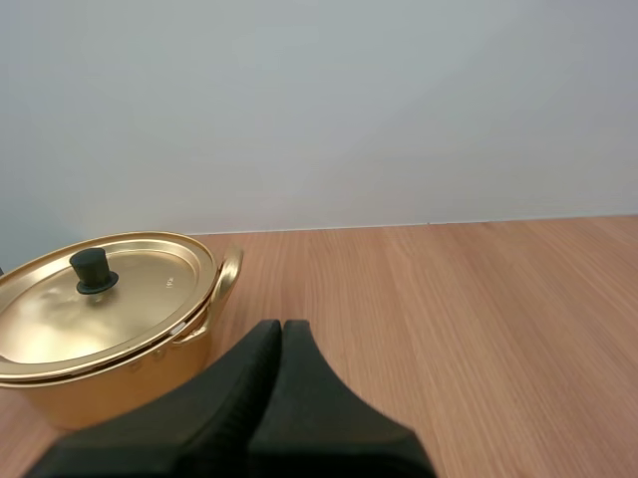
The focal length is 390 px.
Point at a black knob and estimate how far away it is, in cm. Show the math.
Position in the image: (90, 263)
Edges: (88, 249), (99, 290)
Size in the image = √((99 - 88)² + (290 - 249)²) = 42 px
Physical size ≈ 3.0 cm
Depth = focal length · physical size / size in the image = 390 · 3.0 / 42 = 27.9 cm
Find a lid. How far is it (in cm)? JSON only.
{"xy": [92, 303], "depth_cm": 26.4}
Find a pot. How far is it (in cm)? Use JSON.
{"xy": [107, 331], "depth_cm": 23.9}
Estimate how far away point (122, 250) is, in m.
0.334
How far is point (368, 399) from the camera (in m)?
0.272
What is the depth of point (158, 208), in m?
0.489
